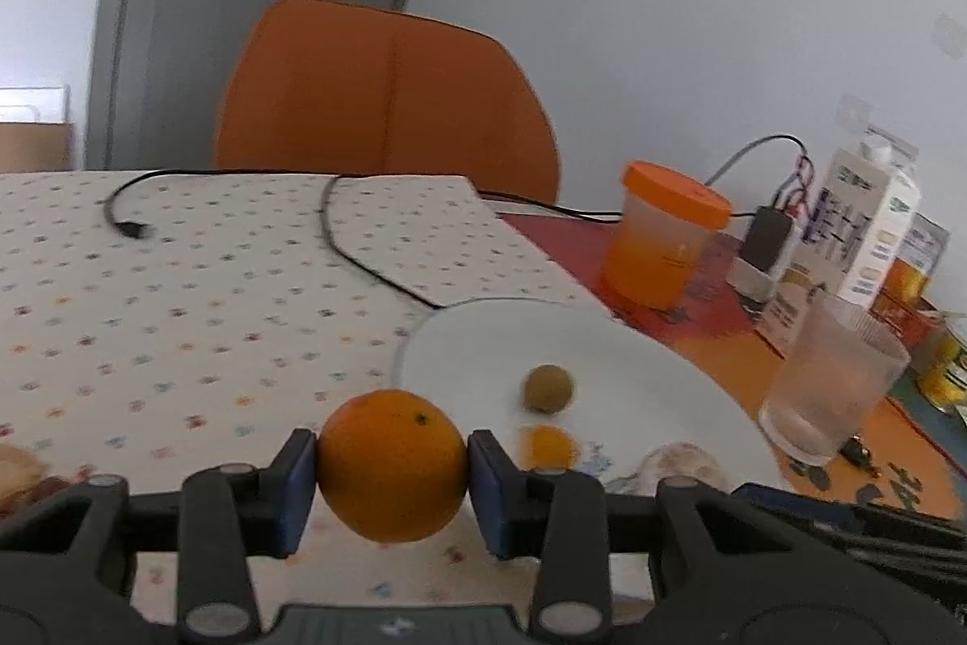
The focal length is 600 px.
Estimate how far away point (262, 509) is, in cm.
10.0
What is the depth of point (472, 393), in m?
0.298
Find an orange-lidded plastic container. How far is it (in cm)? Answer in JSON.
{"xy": [664, 229], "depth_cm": 45.5}
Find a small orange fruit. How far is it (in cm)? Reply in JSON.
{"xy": [390, 455], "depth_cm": 13.3}
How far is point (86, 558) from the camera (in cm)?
6.8
